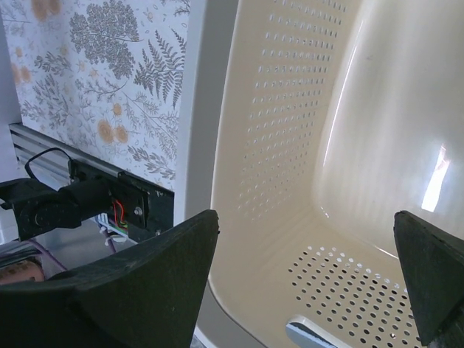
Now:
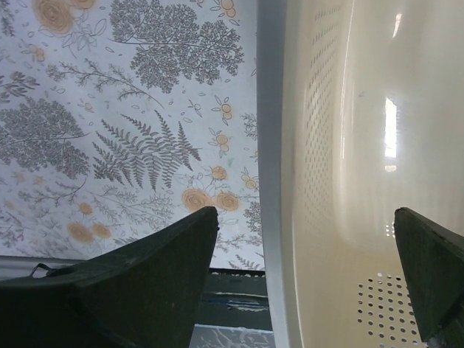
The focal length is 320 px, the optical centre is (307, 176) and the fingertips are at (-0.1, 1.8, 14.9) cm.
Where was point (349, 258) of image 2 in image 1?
[309, 226]
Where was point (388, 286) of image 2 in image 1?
[336, 260]
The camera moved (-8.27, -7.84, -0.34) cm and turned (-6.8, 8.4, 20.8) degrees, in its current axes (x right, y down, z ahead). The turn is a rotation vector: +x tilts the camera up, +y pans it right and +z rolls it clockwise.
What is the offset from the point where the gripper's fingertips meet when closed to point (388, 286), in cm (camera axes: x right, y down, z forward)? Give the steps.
Same point in image 1: (336, 260)
Lens distortion: small
With the camera's turn undone = (336, 260) rotated by (6.8, -8.4, -20.8) degrees = (310, 214)
Shift in x = 310 - 388 = -78 px
Pixels from centre = 310 - 307 = 3 px
Depth = (focal length * move right - pixels from centre * move ahead) / shift = (320 * (-8.27) - 3 * (-0.34)) / (-78) = (-2646.4 - (-1.02)) / (-78) = -2645.38 / (-78) = 33.9 cm
Right of the camera = (x - centre x) * depth / focal length = (388 - 307) * 33.9 / 320 = 8.6 cm
Down from the camera = (y - centre y) * depth / focal length = (286 - 176) * 33.9 / 320 = 11.7 cm
Offset = (right, down, depth) - fingertips = (8.6, 11.7, 33.9) - (-0.1, 1.8, 14.9) = (8.7, 9.9, 19.0) cm
Between the fingers? no
